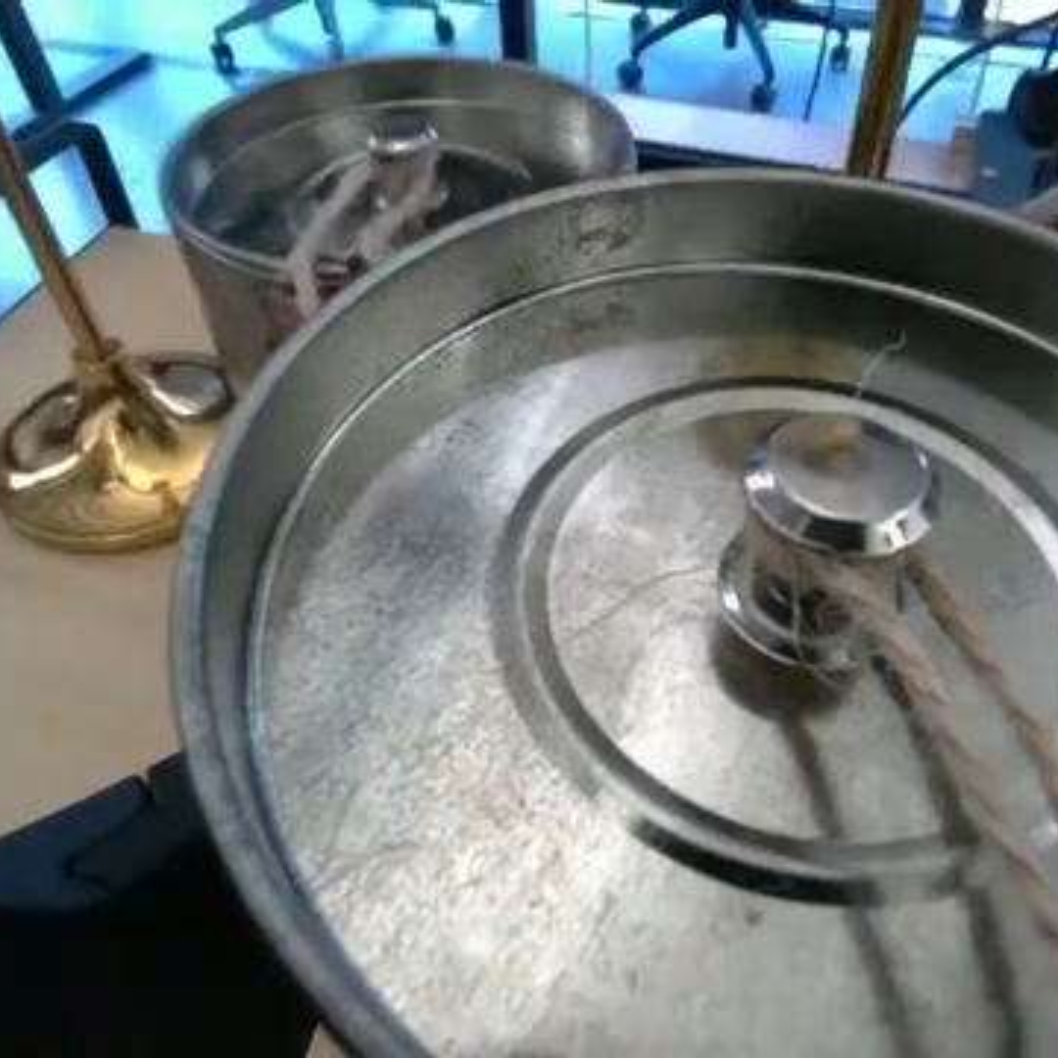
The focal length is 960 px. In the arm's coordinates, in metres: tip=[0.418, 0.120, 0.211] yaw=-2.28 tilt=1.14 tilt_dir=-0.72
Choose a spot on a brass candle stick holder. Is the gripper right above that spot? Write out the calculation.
Brass candle stick holder: pixel (101, 454)
Where the gripper would land: (684, 954)
Gap right in the image ~ -0.132 m
Gap up in the image ~ 0.105 m
Image right, in the arm's axes = (cos(yaw), sin(yaw)) = (cos(-2.28), sin(-2.28)) = (-0.651, -0.759)
Image up, in the arm's axes = (-sin(yaw), cos(yaw)) = (0.759, -0.651)
Move = gap right * image right + gap up * image up = -0.132 * (-0.651, -0.759) + 0.105 * (0.759, -0.651) = (0.166, 0.032) m
Goal = tip + move = (0.418, 0.120) + (0.166, 0.032) = (0.584, 0.152) m
Distance to move = sqrt(0.166**2 + 0.032**2) = 0.169 m
Lined up (within 0.02 m)? 0.169 >= 0.02, so no
